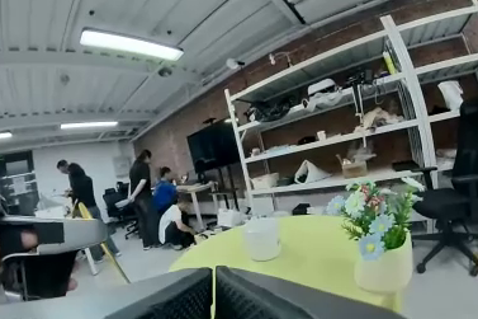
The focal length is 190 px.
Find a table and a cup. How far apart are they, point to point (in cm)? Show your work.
Table: pixel (310, 258), depth ≈ 45.0 cm
Cup: pixel (260, 237), depth ≈ 48.7 cm
Difference across the image ≈ 14.1 cm
Depth difference = 48.7 - 45.0 = 3.7 cm
Total distance = √(difference across the image² + depth difference²) = √(14.1² + 3.7²) = 14.6 cm
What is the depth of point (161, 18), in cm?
210.8
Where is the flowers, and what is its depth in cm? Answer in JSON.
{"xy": [379, 226], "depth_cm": 23.8}
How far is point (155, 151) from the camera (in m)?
5.53
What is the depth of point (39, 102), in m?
3.00
